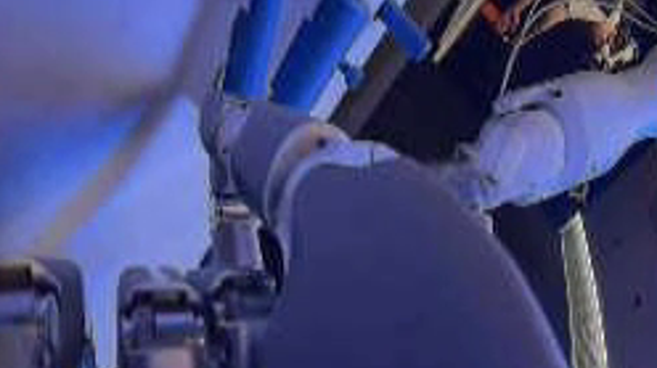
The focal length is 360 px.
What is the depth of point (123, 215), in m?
0.147
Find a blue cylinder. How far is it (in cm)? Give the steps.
Pixel: (337, 19)
Opposite edges: (301, 30), (342, 58)
Span in pixels = sqrt((342 - 301)**2 + (58 - 30)**2) = 50 px
Real span ~ 1.9 cm
Distance from the camera = focal length * real span / span in pixels = 360 * 1.9 / 50 = 13.7 cm
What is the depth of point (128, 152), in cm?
12.0
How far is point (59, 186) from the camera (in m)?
0.098
